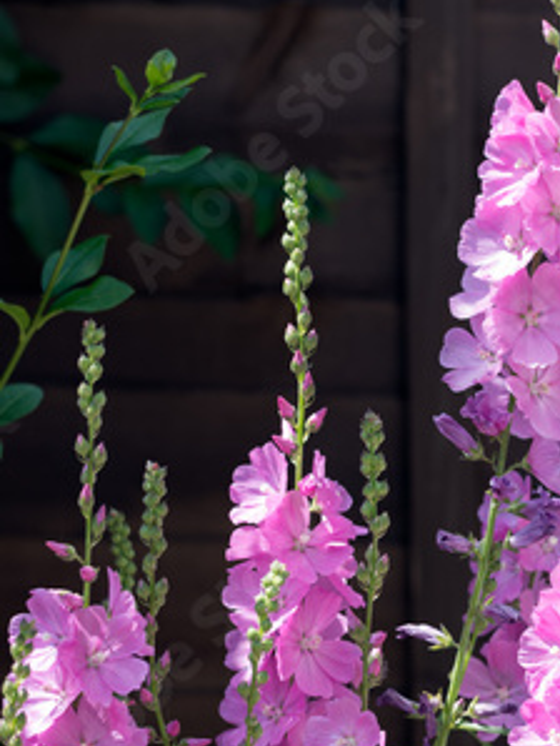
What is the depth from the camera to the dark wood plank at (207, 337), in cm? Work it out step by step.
Opposite edges: (32, 345), (397, 350)
True size across the view ≈ 29.1 cm
Apparent size = sqrt((397 - 32)^2 + (350 - 345)^2) = 365 px
Focal length ≈ 3610 px
Depth = focal length * true size / apparent size = 3610 * 29.1 / 365 = 287.8 cm
